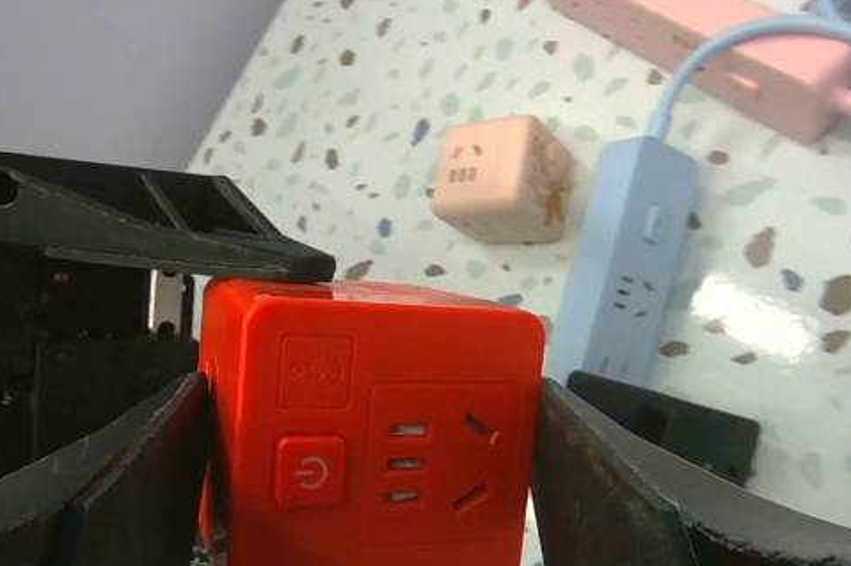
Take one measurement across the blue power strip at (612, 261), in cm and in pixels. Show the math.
Real size ≈ 4.9 cm
Endpoints: (575, 252), (673, 278)
Size in the image = √((673 - 575)² + (278 - 252)²) = 101 px
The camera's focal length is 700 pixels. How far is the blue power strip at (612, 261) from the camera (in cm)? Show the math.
Depth = focal length · real size / size in the image = 700 · 4.9 / 101 = 34.0 cm
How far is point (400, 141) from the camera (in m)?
0.51
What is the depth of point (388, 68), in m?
0.54
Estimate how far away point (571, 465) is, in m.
0.12
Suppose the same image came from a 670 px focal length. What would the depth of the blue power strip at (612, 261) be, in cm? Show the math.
Depth = focal length · real size / size in the image = 670 · 4.9 / 101 = 32.5 cm
